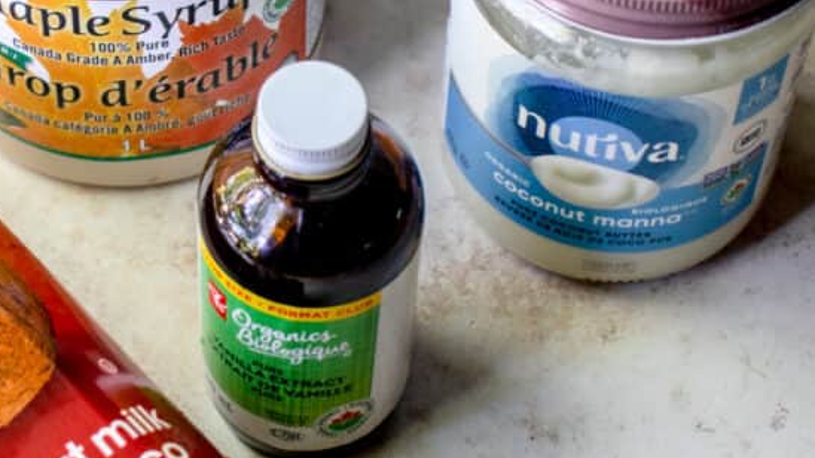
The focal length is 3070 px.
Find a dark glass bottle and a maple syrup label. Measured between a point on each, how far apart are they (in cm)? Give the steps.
Dark glass bottle: at (308, 265), depth ~ 73.8 cm
Maple syrup label: at (125, 30), depth ~ 79.1 cm
Difference across the image ~ 7.4 cm
Depth difference = 79.1 - 73.8 = 5.3 cm
Distance = sqrt(difference across the image**2 + depth difference**2) = sqrt(7.4**2 + 5.3**2) = 9.1 cm
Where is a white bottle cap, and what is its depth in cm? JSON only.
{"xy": [311, 119], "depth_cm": 72.0}
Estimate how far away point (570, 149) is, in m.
0.788
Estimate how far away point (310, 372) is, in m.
0.765
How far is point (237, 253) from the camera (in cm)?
74.5
